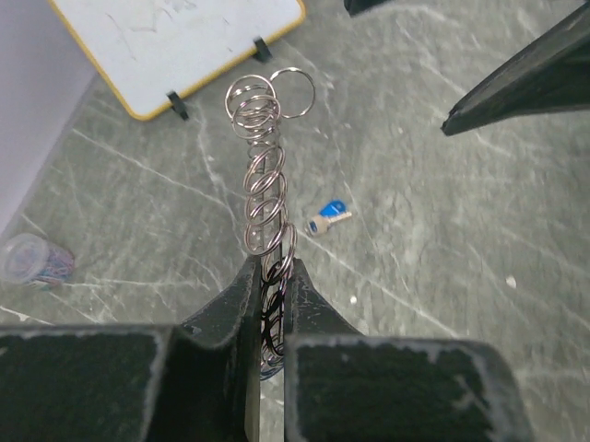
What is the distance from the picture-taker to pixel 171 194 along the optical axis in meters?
0.478

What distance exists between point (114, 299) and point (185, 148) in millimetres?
220

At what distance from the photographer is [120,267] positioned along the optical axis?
17.65 inches

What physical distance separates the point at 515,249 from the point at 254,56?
0.443 metres

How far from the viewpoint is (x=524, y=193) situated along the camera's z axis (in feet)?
1.297

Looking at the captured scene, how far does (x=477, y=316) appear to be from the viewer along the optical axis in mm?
356

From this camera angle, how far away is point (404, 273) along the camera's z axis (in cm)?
38.5

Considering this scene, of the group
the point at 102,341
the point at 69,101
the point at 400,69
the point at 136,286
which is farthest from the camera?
the point at 69,101

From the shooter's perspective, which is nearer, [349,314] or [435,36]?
[349,314]

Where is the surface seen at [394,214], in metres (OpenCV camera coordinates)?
(0.114, -0.011, 0.413)

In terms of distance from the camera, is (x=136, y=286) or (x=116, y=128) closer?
(x=136, y=286)

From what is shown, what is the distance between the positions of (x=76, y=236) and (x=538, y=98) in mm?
520

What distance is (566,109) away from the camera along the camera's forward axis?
12.8cm

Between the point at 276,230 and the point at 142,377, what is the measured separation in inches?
3.90

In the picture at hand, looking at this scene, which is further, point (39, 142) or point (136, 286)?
point (39, 142)

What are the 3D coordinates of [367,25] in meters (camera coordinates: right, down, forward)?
(0.110, -0.298, 0.538)

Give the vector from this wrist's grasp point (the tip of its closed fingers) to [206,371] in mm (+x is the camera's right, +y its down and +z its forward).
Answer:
(-12, 0, -104)

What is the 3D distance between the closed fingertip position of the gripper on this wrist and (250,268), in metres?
0.030

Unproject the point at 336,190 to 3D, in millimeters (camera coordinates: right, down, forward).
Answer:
(52, -40, 438)

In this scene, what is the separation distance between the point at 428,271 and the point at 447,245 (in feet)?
0.119

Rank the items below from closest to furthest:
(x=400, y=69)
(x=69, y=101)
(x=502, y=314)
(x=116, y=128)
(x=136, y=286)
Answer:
(x=502, y=314) < (x=136, y=286) < (x=400, y=69) < (x=116, y=128) < (x=69, y=101)

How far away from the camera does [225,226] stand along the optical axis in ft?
1.462

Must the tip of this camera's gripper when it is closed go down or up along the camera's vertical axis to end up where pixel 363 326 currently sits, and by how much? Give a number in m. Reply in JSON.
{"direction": "down", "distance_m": 0.087}

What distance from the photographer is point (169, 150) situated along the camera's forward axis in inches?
20.04

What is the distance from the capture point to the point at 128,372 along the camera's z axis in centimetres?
3.2

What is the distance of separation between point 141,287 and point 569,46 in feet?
1.447

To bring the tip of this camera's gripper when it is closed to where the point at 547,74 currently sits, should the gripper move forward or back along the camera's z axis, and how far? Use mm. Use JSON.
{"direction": "back", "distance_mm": 41}
